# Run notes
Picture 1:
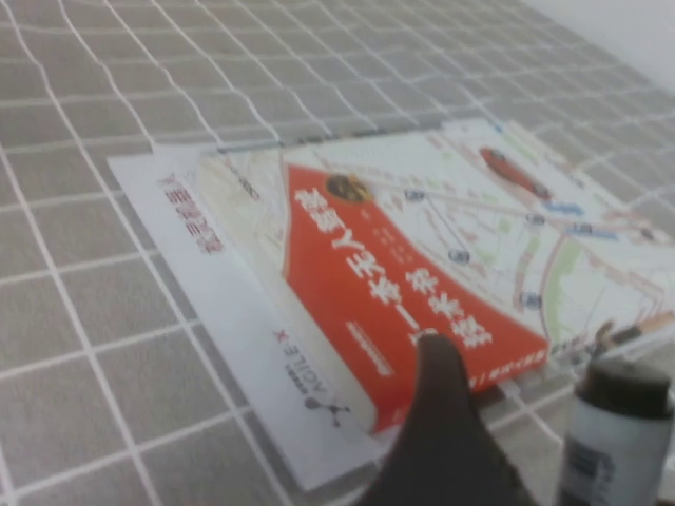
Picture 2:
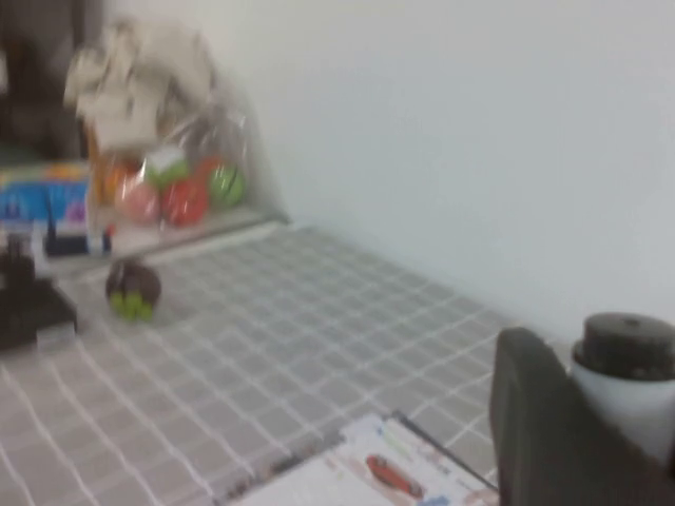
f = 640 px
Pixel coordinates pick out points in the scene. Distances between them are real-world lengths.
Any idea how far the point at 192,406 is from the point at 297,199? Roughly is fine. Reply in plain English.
They're about 57 centimeters apart.
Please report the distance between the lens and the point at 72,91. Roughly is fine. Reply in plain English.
Close to 116 centimeters.
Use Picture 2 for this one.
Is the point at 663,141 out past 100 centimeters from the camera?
no
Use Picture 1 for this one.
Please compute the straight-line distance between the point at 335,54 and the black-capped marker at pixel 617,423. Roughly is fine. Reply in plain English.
About 48 centimeters.
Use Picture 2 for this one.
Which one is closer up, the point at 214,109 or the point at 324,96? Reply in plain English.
It looks like the point at 324,96 is nearer.
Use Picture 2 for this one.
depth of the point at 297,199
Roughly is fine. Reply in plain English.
114 centimeters, roughly.
